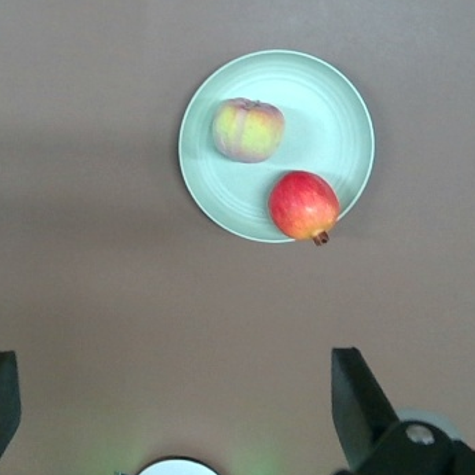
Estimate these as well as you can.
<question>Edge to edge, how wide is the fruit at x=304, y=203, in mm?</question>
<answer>I'd say 75 mm.</answer>
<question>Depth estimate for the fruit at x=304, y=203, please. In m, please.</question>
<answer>The camera is 0.575 m from the fruit at x=304, y=203.</answer>
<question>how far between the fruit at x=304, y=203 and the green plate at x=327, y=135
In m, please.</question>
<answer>Around 0.099 m.</answer>
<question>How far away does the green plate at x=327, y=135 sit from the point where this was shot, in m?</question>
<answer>0.625 m from the camera.</answer>
